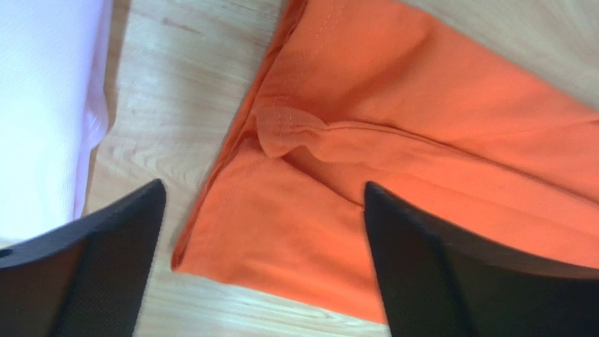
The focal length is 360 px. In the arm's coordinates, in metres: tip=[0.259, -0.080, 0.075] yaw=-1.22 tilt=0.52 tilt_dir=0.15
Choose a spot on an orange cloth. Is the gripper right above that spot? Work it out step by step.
Orange cloth: at (419, 132)
Going straight down, the gripper lands at: (251, 134)
Gap right in the image: about 0.109 m
Gap up in the image: about -0.003 m
Image right, in the arm's axes = (cos(yaw), sin(yaw)) = (cos(-1.22), sin(-1.22)) = (0.344, -0.939)
Image up, in the arm's axes = (-sin(yaw), cos(yaw)) = (0.939, 0.344)
Move = gap right * image right + gap up * image up = 0.109 * (0.344, -0.939) + (-0.003) * (0.939, 0.344) = (0.035, -0.103) m
New position = tip + move = (0.259, -0.080) + (0.035, -0.103) = (0.294, -0.183) m
Length of the move = sqrt(0.035^2 + (-0.103)^2) = 0.109 m
Lined up (within 0.02 m)? 0.109 >= 0.02, so no
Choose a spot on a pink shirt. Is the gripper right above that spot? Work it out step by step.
Pink shirt: at (0, 83)
Going straight down, the gripper lands at: (251, 134)
Gap right in the image: about -0.116 m
Gap up in the image: about 0.039 m
Image right, in the arm's axes = (cos(yaw), sin(yaw)) = (cos(-1.22), sin(-1.22)) = (0.344, -0.939)
Image up, in the arm's axes = (-sin(yaw), cos(yaw)) = (0.939, 0.344)
Move = gap right * image right + gap up * image up = -0.116 * (0.344, -0.939) + 0.039 * (0.939, 0.344) = (-0.003, 0.122) m
New position = tip + move = (0.259, -0.080) + (-0.003, 0.122) = (0.256, 0.042) m
Length of the move = sqrt((-0.003)^2 + 0.122^2) = 0.122 m
Lined up (within 0.02 m)? 0.122 >= 0.02, so no
